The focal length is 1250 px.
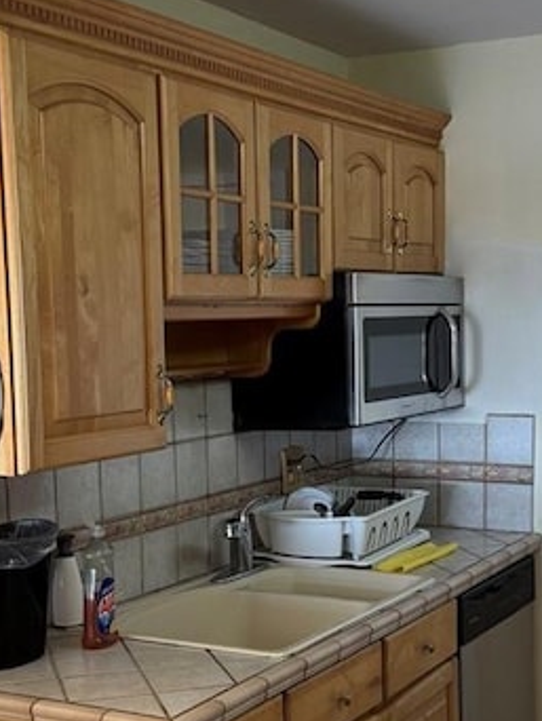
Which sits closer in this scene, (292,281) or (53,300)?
(53,300)

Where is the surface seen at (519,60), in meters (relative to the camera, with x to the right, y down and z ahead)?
(0.74, -0.88, 3.78)

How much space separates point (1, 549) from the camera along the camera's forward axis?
2351 millimetres

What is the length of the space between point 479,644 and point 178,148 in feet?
5.13

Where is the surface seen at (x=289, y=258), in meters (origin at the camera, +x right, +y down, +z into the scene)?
(0.05, -0.24, 3.05)

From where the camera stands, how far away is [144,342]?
8.20 ft

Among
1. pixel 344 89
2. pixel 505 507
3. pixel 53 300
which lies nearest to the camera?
pixel 53 300

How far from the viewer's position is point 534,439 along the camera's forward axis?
378cm

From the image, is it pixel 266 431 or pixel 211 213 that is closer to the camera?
pixel 211 213

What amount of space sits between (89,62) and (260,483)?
1538mm

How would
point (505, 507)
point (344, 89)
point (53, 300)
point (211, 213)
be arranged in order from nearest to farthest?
point (53, 300) → point (211, 213) → point (344, 89) → point (505, 507)

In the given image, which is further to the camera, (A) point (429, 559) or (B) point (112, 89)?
(A) point (429, 559)

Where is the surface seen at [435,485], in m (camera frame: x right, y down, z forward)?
(0.52, 0.40, 3.94)

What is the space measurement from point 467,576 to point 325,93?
127 cm

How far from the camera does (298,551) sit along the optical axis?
3.29m

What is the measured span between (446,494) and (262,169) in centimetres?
145

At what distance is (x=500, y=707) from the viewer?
3454 millimetres

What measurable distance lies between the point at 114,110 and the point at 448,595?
145cm

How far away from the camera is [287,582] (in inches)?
128

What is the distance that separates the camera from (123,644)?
2.55 m

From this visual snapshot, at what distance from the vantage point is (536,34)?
3.74 m

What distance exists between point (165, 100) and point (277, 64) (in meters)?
0.45

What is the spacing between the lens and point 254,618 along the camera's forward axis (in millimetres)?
3135
